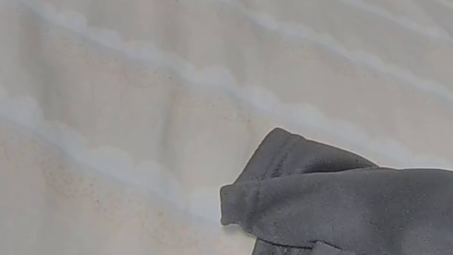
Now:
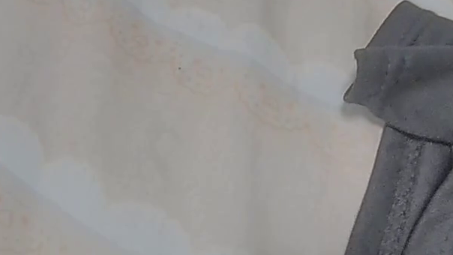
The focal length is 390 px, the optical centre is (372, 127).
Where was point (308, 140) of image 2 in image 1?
out of view
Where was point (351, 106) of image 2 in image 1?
[228, 225]
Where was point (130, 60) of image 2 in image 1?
[59, 196]
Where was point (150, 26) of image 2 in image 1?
[73, 166]
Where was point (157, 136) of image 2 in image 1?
out of view
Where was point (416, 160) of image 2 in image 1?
out of view
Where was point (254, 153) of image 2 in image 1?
out of view
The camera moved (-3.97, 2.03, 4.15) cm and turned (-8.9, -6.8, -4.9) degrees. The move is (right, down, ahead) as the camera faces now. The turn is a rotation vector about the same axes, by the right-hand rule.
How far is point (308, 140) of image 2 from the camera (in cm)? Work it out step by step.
Match in image 1: out of view, so can't triangulate
Depth by eye ≈ 13.3 cm
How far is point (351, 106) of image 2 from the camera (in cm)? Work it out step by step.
Match in image 1: (228, 225)
Lens distortion: too large to triangulate
Depth by eye ≈ 14.5 cm
